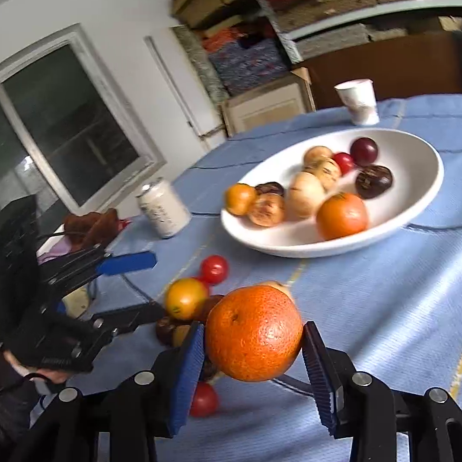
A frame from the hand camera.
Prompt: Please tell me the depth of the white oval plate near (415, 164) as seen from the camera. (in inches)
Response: It's roughly 9.6 in from the lens.

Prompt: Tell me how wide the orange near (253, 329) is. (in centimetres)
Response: It measures about 4.2 cm.

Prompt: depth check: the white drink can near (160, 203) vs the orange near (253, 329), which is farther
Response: That's the white drink can.

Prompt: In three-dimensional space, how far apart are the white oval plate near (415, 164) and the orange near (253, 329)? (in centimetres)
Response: That's roughly 26.4 cm.

